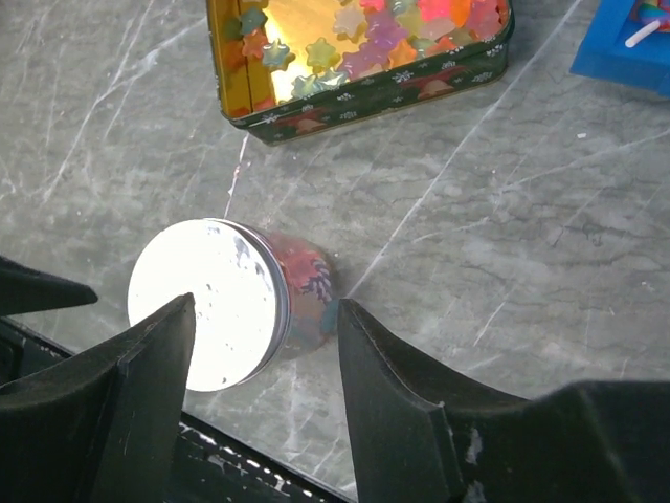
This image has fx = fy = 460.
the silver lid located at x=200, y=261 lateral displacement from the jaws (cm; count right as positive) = -3.4
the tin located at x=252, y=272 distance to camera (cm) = 21.2
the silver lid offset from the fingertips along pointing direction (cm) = 5.7
